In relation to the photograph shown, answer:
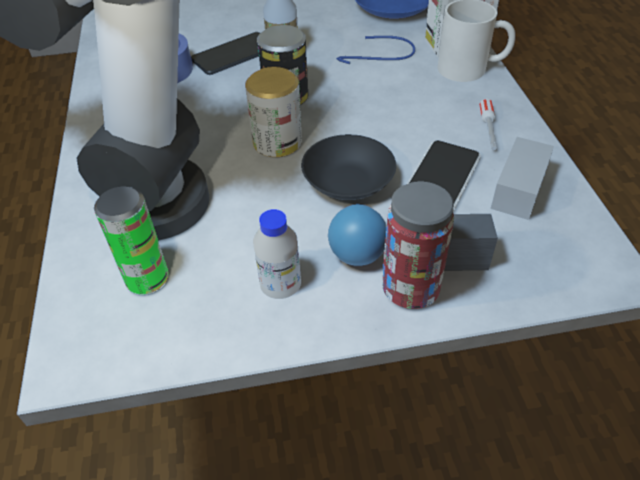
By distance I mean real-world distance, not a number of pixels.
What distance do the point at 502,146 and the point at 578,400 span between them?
99.6cm

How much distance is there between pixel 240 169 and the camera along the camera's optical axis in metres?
0.882

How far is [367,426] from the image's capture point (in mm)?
1578

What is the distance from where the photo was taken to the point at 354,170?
2.847 feet

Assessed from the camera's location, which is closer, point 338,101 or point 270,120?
point 270,120

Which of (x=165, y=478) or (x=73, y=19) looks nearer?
(x=73, y=19)

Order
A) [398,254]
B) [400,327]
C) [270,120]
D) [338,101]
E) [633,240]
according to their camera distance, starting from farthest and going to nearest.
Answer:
[633,240], [338,101], [270,120], [400,327], [398,254]

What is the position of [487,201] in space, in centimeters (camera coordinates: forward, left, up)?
(82.4, -22.7, 5.2)

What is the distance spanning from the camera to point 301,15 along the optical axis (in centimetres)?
118.4

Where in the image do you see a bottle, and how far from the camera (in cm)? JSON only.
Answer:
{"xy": [277, 255], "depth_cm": 66.5}

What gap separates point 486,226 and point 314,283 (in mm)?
214

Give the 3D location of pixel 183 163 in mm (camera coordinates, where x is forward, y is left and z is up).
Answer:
(774, 174, 97)

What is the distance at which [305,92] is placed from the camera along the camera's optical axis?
97.3 cm

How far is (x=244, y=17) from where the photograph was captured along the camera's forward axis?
118.5cm

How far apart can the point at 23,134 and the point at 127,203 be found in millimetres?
2096

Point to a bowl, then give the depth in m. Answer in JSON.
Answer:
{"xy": [348, 166], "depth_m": 0.874}

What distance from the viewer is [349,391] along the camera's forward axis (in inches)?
64.82

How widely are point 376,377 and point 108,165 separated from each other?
1141mm

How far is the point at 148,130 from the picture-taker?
69.0cm
